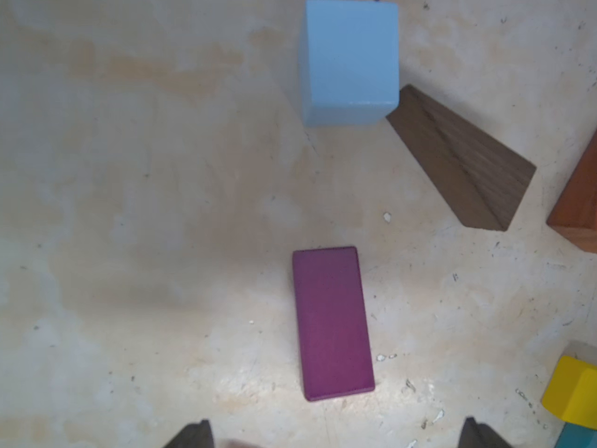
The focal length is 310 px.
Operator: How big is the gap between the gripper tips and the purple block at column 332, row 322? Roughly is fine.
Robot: Around 2 in, I'd say.
